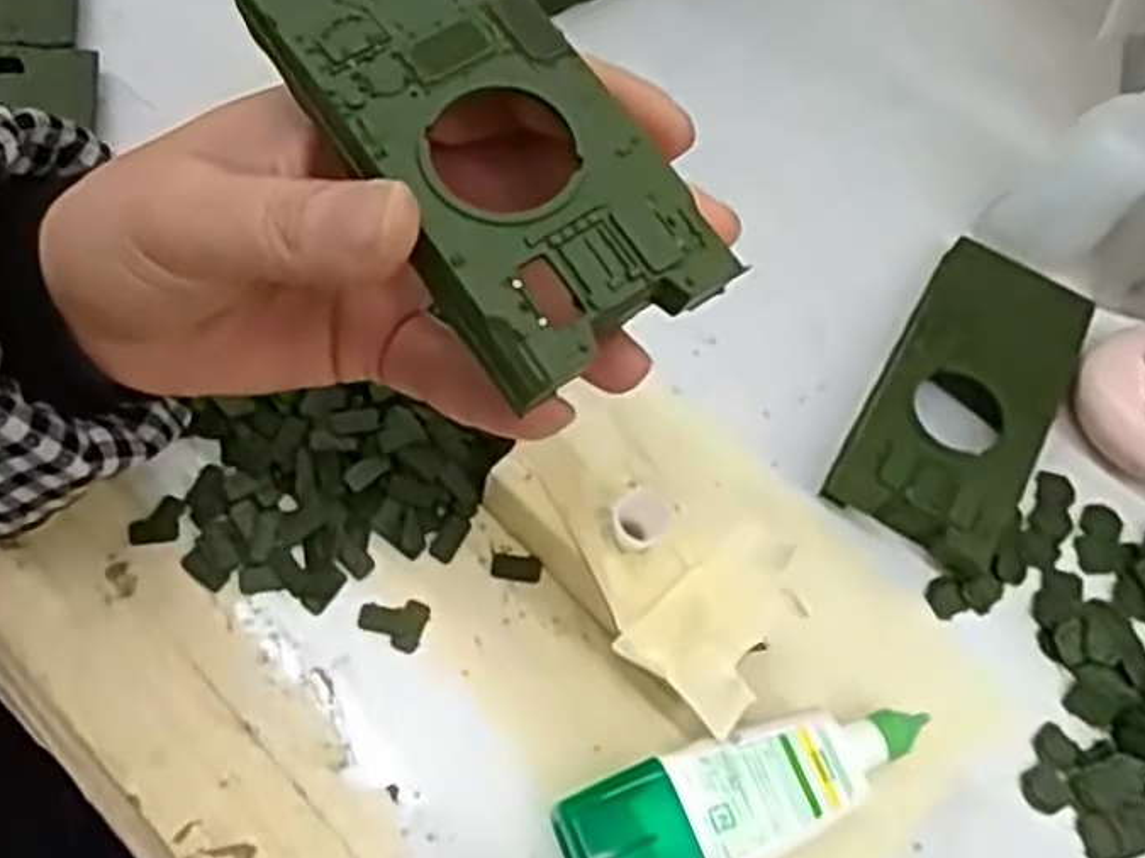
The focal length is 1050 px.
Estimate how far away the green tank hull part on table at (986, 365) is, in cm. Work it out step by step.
Edges: (1034, 270), (902, 535)
Real span ≈ 8.9 cm
Span in pixels = √((1034 - 902)² + (535 - 270)²) = 296 px
Depth = focal length · real span / span in pixels = 1050 · 8.9 / 296 = 31.6 cm
